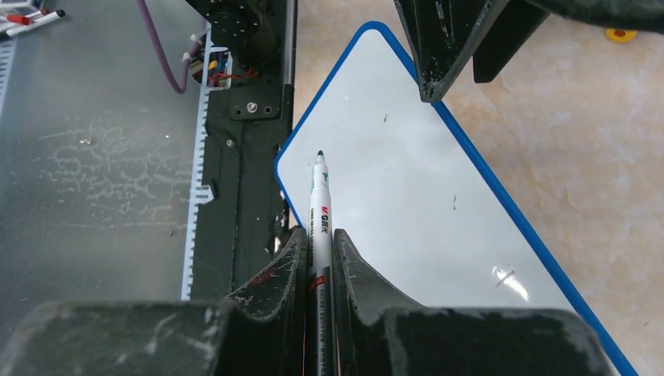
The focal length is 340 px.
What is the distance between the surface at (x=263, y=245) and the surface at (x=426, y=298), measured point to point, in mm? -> 208
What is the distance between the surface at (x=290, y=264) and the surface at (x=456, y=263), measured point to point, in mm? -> 185
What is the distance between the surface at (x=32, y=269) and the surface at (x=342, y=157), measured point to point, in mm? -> 462
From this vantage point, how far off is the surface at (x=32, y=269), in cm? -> 45.6
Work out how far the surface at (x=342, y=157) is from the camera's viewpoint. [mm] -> 316
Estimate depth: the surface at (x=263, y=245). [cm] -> 40.7
